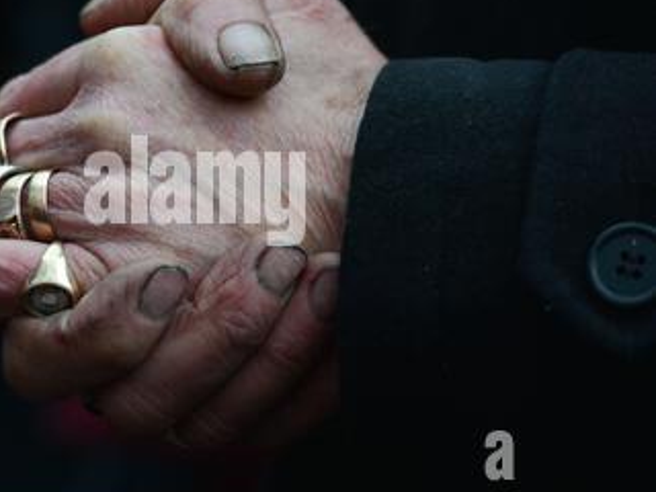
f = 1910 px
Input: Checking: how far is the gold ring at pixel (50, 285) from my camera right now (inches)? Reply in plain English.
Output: About 19.3 inches from the camera.
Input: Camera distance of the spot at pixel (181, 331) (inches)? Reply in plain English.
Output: I'd estimate 18.9 inches.
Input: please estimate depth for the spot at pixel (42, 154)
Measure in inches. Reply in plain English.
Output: It's 20.3 inches away.
